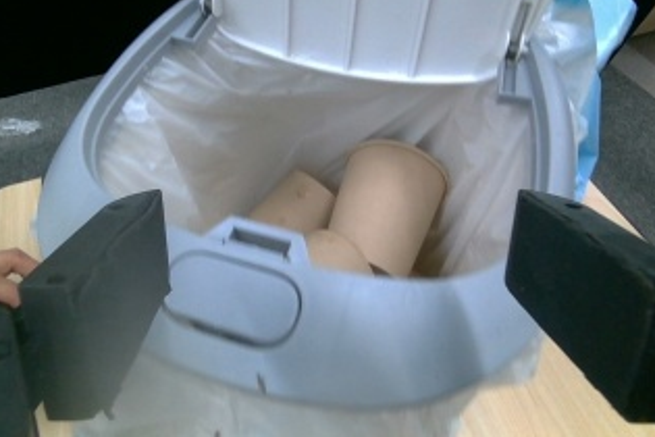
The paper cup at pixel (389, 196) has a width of 6.0 centimetres.
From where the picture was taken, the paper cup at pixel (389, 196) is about 27.7 centimetres away.
